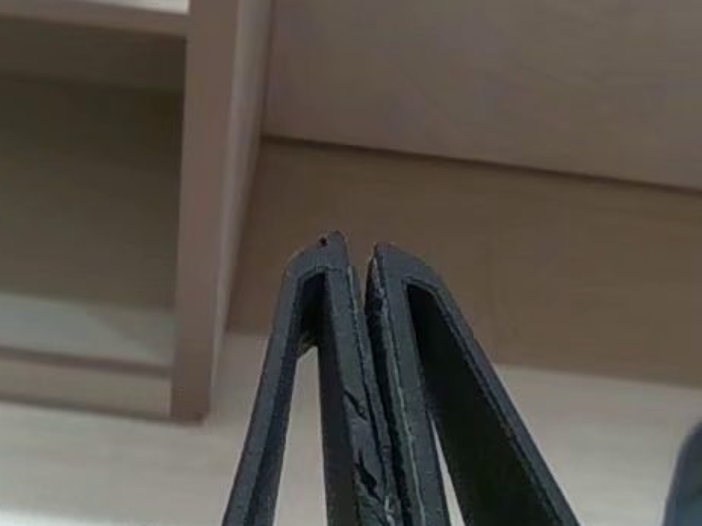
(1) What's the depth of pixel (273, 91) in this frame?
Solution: Estimated at 1.32m.
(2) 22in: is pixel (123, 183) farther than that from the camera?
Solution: Yes.
